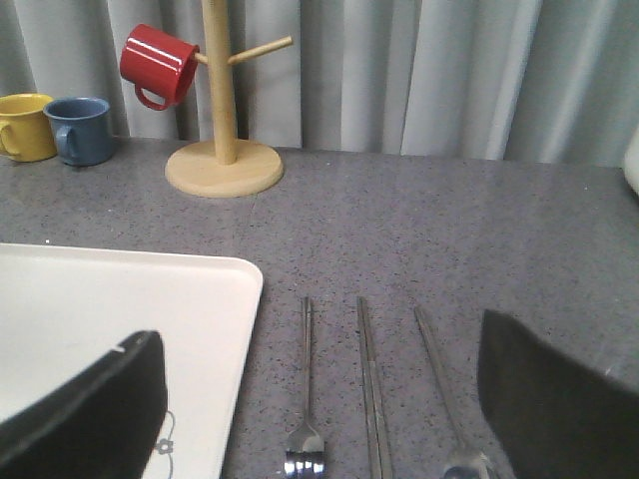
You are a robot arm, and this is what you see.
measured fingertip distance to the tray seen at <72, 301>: 36.8 cm
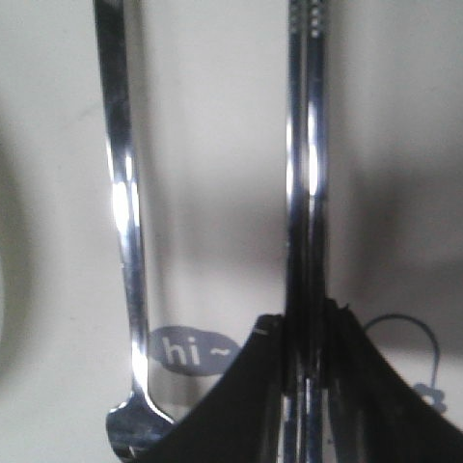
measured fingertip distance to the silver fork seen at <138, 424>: 6.5 cm
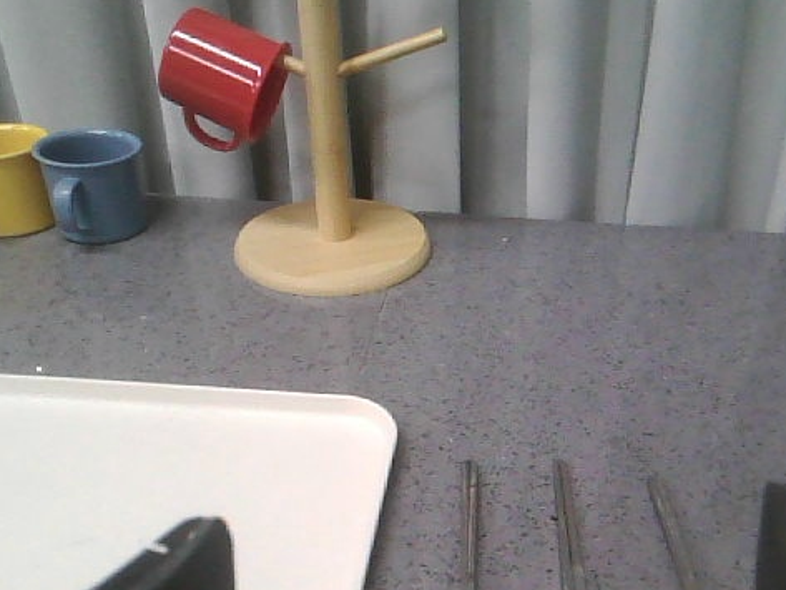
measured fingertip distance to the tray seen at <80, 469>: 36.9 cm
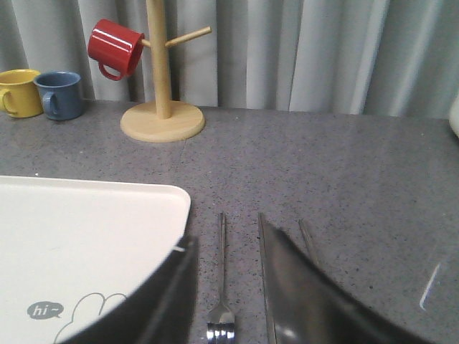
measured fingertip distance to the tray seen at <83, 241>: 32.5 cm
